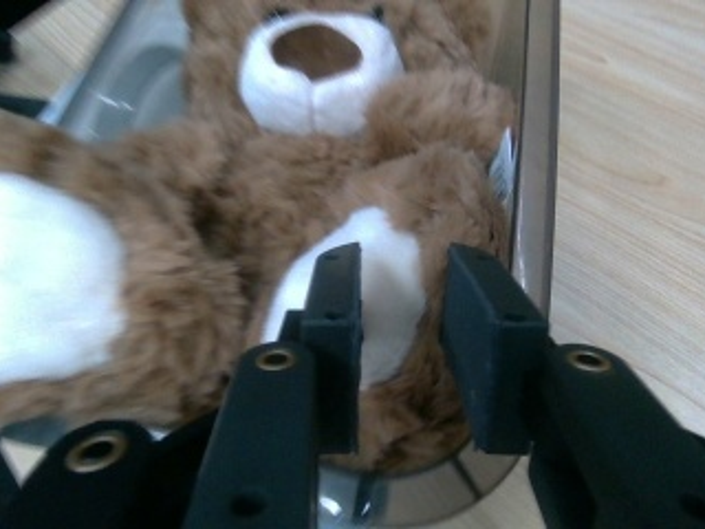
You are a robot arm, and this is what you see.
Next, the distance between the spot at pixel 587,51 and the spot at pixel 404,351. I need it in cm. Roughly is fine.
Around 29 centimetres, point to point.

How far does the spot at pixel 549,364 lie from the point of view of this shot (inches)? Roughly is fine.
3 inches.

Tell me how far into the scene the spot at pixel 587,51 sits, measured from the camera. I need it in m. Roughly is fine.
Roughly 0.31 metres.

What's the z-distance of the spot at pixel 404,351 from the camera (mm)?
Close to 112 millimetres.

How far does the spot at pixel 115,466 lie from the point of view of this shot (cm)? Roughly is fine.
Roughly 5 centimetres.

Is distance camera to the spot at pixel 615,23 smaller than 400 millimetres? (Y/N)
Y

